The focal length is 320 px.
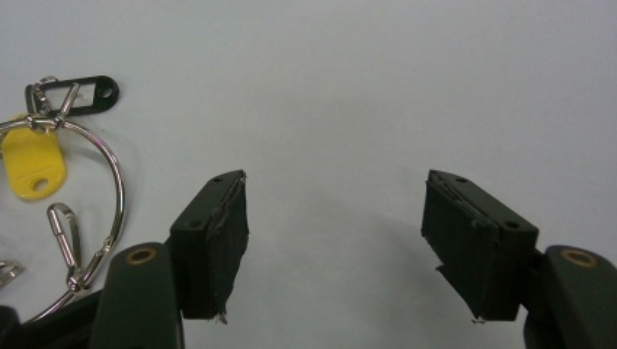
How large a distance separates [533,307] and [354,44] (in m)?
0.15

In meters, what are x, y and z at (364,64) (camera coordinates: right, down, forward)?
(0.030, -0.057, 0.165)

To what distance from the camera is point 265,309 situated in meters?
0.11

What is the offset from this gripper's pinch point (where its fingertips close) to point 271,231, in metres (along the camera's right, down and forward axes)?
(-0.023, 0.016, 0.013)

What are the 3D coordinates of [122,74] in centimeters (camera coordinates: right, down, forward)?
(-10.3, -5.6, 17.6)

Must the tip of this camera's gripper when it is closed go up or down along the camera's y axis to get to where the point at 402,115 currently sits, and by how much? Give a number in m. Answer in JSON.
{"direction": "up", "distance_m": 0.034}

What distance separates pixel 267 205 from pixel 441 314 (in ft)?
0.25

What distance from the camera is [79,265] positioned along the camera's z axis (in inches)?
4.82

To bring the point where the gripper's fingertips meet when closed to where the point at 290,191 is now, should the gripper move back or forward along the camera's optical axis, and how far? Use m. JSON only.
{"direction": "forward", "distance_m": 0.021}

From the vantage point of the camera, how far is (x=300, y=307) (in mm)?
112

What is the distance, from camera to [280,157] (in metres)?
0.14

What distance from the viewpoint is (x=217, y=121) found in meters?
0.15

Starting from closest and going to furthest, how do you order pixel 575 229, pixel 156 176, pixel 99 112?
1. pixel 575 229
2. pixel 156 176
3. pixel 99 112

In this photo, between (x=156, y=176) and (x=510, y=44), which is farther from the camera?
(x=510, y=44)

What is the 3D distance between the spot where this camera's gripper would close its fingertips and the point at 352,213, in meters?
0.02

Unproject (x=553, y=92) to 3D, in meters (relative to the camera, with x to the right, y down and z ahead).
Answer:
(0.116, -0.039, 0.148)

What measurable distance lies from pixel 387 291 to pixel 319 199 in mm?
43

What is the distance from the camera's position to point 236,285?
0.382 feet

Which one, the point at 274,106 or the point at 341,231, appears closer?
the point at 341,231

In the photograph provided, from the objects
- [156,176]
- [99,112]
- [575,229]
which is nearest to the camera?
[575,229]

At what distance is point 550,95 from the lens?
0.15 meters

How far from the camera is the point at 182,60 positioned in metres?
0.18

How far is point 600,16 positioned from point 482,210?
0.18m

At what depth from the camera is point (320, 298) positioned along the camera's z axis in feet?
0.37

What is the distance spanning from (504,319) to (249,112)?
0.13 meters

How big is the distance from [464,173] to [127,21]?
21.6 centimetres

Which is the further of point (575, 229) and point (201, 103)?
point (201, 103)
